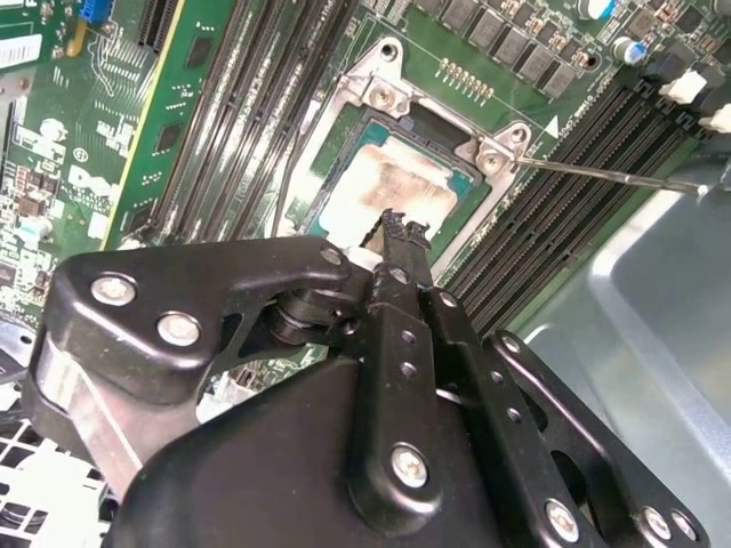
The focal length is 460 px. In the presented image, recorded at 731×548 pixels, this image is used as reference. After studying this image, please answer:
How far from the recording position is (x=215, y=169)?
0.170m

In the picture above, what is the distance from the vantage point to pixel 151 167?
149 millimetres

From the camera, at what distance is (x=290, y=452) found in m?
0.062

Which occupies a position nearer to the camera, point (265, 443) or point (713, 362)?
point (265, 443)

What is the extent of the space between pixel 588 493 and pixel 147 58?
17.7 cm

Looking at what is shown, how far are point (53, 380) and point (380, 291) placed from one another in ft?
0.223

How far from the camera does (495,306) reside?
0.208 meters

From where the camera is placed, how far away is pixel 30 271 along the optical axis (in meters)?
0.198

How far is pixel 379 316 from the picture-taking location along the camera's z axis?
9.5 centimetres

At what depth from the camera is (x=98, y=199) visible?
0.179m

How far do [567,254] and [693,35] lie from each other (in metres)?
0.086

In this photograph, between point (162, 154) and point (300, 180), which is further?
point (300, 180)

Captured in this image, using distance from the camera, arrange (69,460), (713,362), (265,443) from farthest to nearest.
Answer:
(69,460) → (713,362) → (265,443)

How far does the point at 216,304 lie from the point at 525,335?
0.561 ft

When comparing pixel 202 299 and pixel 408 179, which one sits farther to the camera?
pixel 408 179

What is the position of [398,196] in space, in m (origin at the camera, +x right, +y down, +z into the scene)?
(0.013, -0.028, 0.171)

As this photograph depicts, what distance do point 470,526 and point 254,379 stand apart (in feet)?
0.600

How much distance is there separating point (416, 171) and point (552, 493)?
0.396ft

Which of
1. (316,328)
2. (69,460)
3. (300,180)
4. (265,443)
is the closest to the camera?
(265,443)

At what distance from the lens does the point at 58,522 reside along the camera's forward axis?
8.58 inches

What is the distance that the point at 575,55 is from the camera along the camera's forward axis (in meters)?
0.150

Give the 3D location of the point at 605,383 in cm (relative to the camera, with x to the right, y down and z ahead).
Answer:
(8.9, 4.1, 16.6)

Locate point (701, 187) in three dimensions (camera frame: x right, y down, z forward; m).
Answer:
(0.126, -0.031, 0.166)
